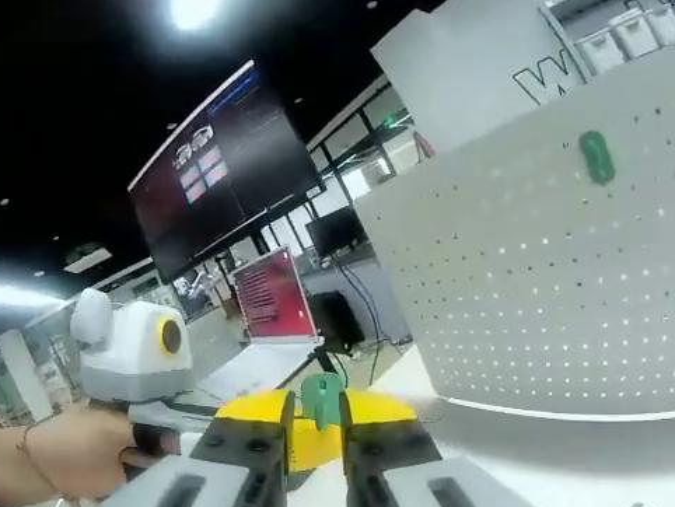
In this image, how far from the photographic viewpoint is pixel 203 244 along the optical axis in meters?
0.70

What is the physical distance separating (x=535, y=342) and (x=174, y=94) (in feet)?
9.35

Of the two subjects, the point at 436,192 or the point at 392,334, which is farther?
the point at 392,334

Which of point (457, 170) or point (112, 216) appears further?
point (112, 216)

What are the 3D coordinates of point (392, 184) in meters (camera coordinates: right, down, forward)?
(0.069, -0.085, 0.354)

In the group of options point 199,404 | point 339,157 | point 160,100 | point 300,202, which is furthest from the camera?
point 339,157

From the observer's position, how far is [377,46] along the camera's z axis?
2.54 m

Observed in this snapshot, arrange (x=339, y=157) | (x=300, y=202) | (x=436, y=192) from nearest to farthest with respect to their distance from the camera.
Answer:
(x=436, y=192)
(x=300, y=202)
(x=339, y=157)

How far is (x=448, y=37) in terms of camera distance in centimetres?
206.9

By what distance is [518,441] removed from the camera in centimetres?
28.1

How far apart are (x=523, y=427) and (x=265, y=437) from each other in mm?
412

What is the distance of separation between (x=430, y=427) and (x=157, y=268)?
0.84m

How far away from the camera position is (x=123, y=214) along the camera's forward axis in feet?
12.08

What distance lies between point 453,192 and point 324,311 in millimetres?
2488

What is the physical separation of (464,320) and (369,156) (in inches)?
167.50

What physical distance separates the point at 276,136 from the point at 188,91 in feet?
7.50

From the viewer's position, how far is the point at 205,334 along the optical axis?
3874 mm

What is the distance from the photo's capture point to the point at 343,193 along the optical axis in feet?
16.61

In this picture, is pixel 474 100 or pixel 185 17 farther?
pixel 474 100

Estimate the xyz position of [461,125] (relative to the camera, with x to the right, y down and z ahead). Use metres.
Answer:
(1.161, -1.167, 2.386)

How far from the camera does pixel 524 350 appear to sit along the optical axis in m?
0.30

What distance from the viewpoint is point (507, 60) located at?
1863mm

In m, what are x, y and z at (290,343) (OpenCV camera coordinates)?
(-0.122, 0.240, 0.756)
